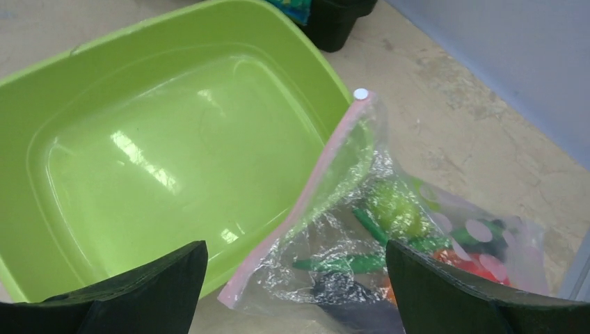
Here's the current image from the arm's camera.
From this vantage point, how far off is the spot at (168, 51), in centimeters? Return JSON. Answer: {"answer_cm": 37}
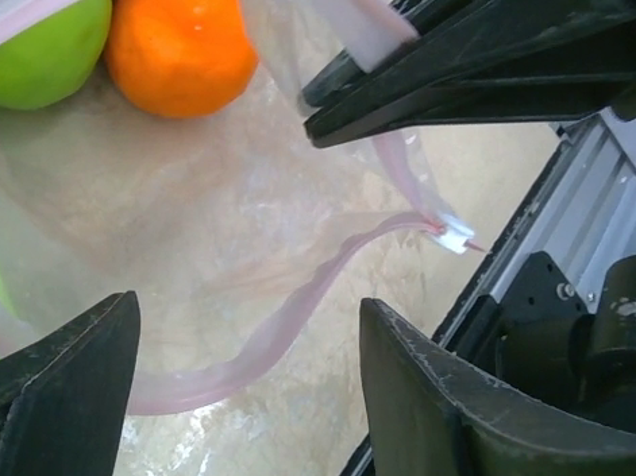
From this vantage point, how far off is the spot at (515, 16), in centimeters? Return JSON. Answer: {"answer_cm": 12}
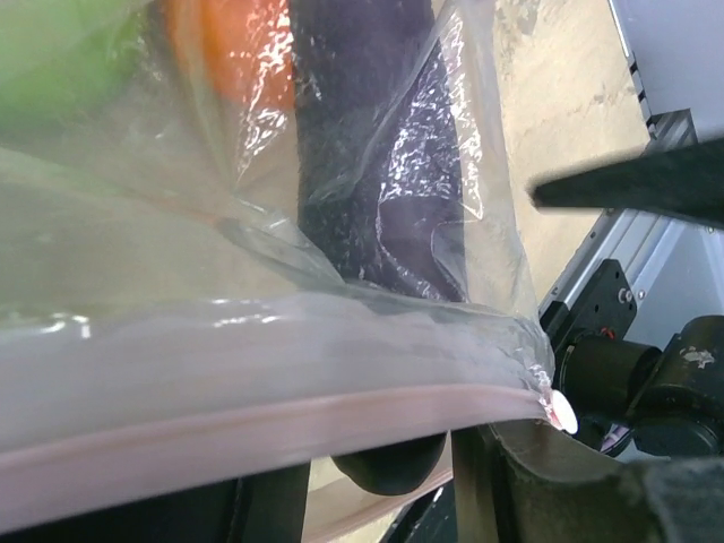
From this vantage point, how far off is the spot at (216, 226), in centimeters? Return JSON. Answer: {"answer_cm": 20}
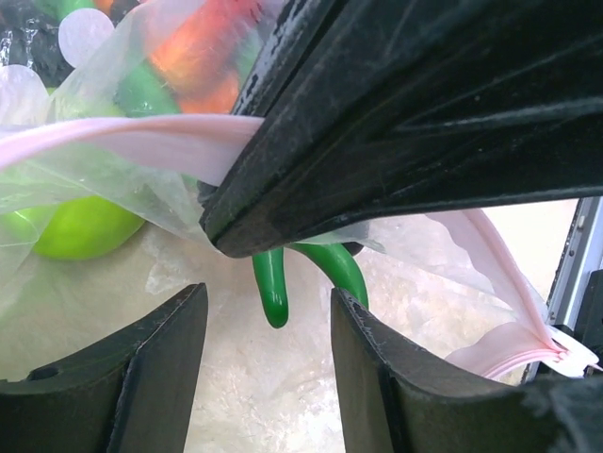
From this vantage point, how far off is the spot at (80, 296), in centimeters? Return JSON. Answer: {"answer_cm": 22}
